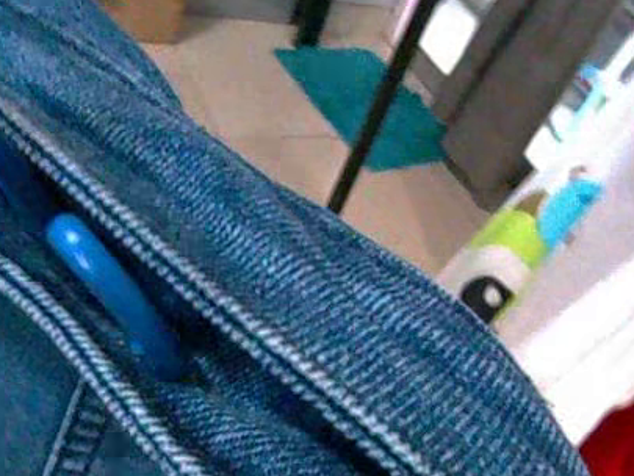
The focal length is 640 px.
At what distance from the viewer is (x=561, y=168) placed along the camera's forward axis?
0.604 m

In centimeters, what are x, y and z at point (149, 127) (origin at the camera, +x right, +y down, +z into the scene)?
(-2.3, -1.5, 8.6)

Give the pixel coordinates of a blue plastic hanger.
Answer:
[104,279]

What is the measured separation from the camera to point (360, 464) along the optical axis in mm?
66

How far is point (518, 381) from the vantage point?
7.9cm

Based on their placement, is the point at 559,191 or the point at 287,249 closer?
the point at 287,249

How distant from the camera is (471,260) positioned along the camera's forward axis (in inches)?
27.57

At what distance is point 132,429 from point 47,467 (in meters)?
0.051

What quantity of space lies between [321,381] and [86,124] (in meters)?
0.048

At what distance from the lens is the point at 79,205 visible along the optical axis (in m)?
0.076

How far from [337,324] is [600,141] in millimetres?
562

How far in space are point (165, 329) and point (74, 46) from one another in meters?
0.066

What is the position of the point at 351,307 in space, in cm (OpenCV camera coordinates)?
(0.4, 0.8, 7.4)

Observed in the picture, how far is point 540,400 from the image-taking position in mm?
80

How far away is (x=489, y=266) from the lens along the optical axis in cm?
68.3

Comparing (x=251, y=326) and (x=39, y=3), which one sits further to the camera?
(x=39, y=3)

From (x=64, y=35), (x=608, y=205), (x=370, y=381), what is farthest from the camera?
(x=608, y=205)

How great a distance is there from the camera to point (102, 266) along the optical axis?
71mm
